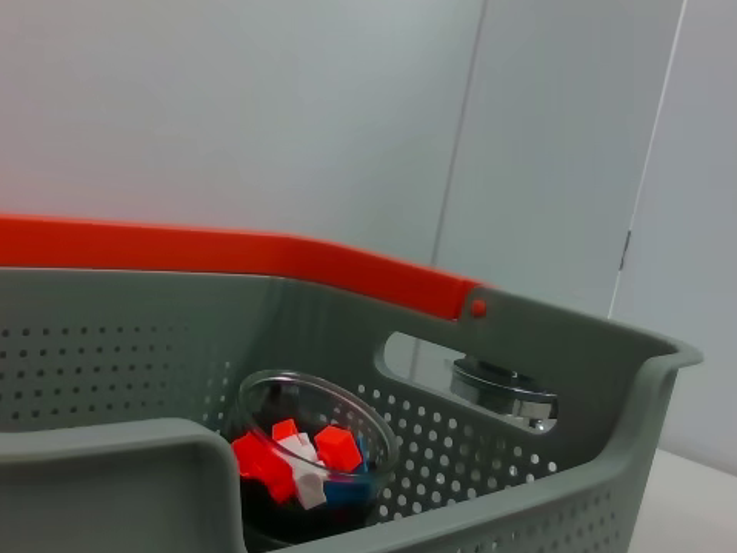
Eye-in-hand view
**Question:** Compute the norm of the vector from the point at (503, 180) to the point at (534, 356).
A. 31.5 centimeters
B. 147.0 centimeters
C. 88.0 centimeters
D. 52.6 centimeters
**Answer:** A

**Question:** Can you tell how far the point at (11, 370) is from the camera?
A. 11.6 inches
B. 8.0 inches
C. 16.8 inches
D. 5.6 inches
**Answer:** C

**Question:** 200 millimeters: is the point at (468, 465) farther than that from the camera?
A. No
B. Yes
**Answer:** B

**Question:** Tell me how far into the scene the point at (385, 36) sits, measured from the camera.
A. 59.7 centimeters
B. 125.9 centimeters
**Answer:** A

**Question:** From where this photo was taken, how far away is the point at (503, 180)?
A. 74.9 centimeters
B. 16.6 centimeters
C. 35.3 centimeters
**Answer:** A

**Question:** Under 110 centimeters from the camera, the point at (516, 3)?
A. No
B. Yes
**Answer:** B

